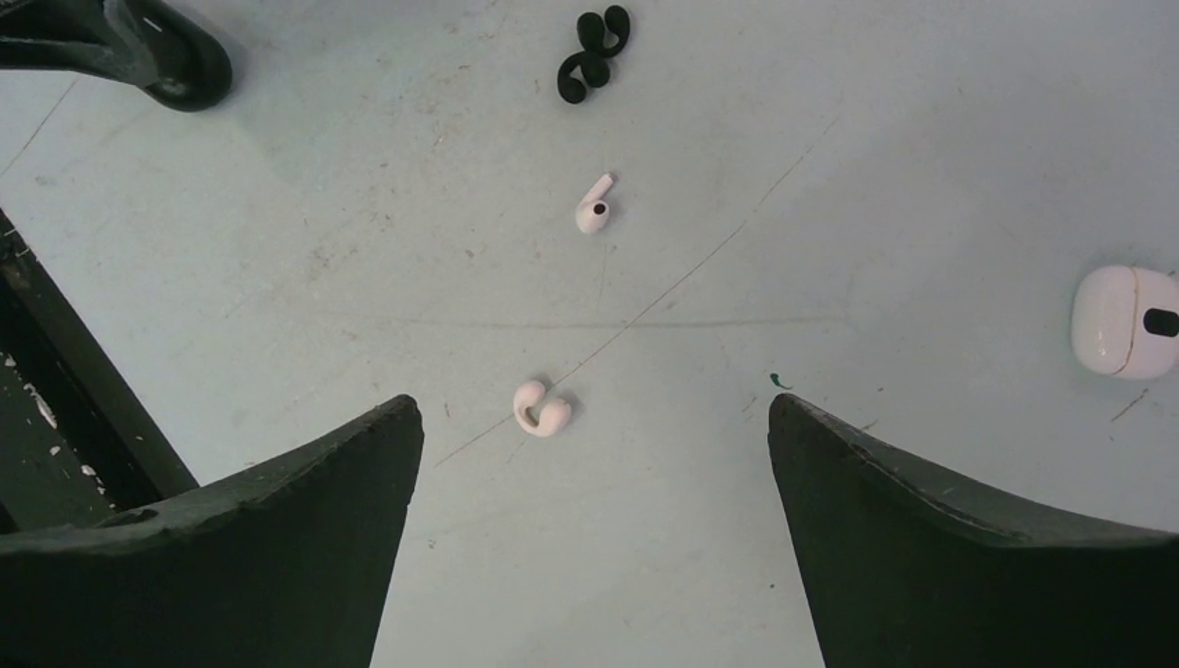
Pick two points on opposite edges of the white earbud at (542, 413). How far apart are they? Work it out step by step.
True size ≈ 2.7 cm
Opposite edges: (515, 393), (561, 428)
Size in pixels = √((561 − 515)² + (428 − 393)²) = 58 px
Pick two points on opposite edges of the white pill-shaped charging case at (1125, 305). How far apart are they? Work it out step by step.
True size ≈ 5.3 cm
Opposite edges: (1125, 266), (1125, 377)
Size in pixels = 377 − 266 = 111 px
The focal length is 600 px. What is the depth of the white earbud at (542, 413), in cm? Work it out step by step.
Depth = focal length × true size ÷ size in pixels = 600 × 2.7 ÷ 58 = 27.9 cm
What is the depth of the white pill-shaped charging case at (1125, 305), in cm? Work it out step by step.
Depth = focal length × true size ÷ size in pixels = 600 × 5.3 ÷ 111 = 28.6 cm
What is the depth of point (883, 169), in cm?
30.0
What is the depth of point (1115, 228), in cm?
30.3
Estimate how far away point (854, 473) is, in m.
0.098
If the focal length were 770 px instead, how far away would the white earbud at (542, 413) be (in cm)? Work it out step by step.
Depth = focal length × true size ÷ size in pixels = 770 × 2.7 ÷ 58 = 35.8 cm
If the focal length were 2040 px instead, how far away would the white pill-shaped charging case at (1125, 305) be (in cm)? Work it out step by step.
Depth = focal length × true size ÷ size in pixels = 2040 × 5.3 ÷ 111 = 97.4 cm
